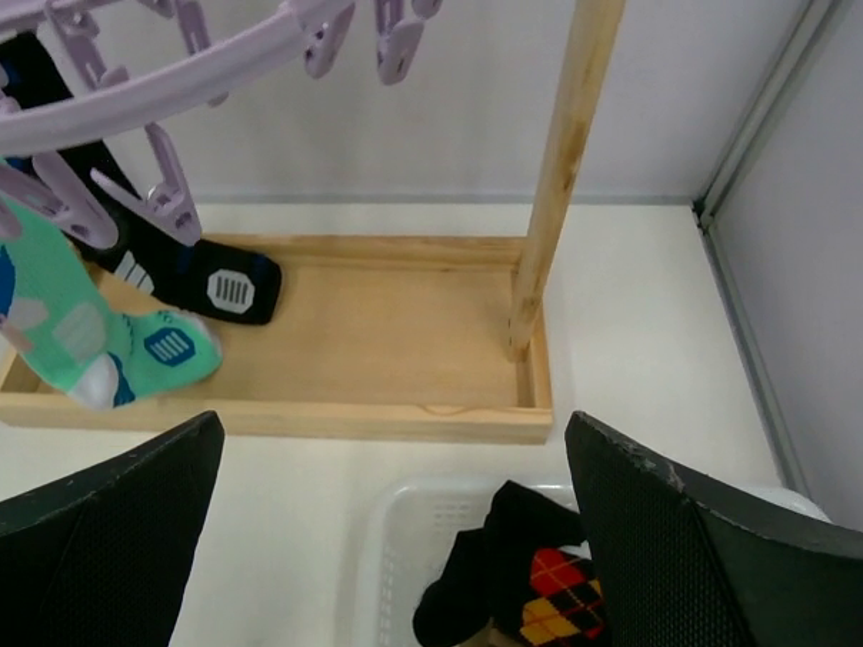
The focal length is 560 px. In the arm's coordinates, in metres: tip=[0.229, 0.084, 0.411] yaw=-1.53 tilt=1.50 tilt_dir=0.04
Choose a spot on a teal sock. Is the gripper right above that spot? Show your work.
Teal sock: at (109, 357)
Spot straight below the gripper: (418, 629)
Offset right in the image ≈ -0.260 m
Offset up in the image ≈ 0.202 m
Image right, in the arm's axes = (cos(yaw), sin(yaw)) = (cos(-1.53), sin(-1.53)) = (0.041, -0.999)
Image up, in the arm's axes = (-sin(yaw), cos(yaw)) = (0.999, 0.041)
Move = offset right * image right + offset up * image up = -0.260 * (0.041, -0.999) + 0.202 * (0.999, 0.041) = (0.191, 0.268) m
New position = tip + move = (0.229, 0.084) + (0.191, 0.268) = (0.420, 0.352) m
Length of the move = sqrt(0.191^2 + 0.268^2) = 0.329 m
Lined up (within 0.02 m)? 0.329 >= 0.02, so no
